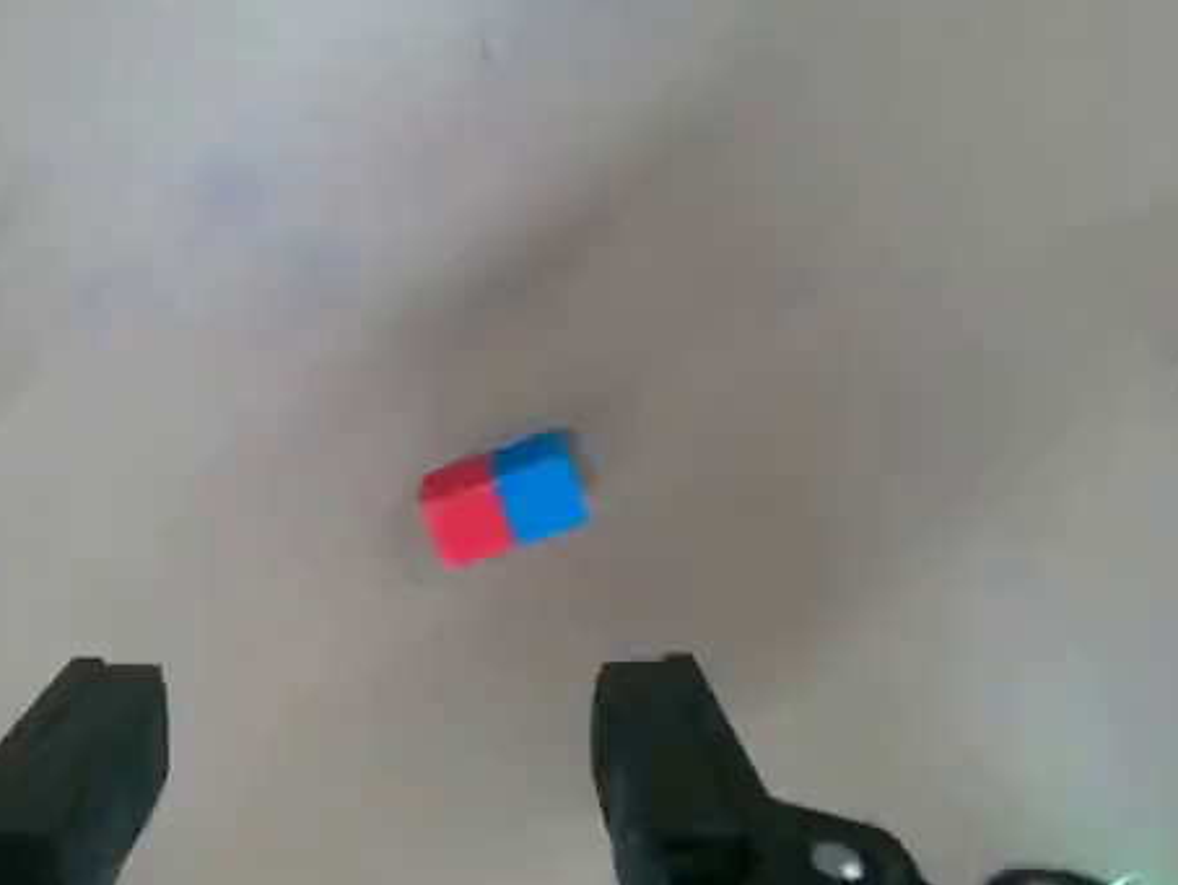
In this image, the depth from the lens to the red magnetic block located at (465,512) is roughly eighteen inches.
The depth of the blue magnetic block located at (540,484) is eighteen inches.
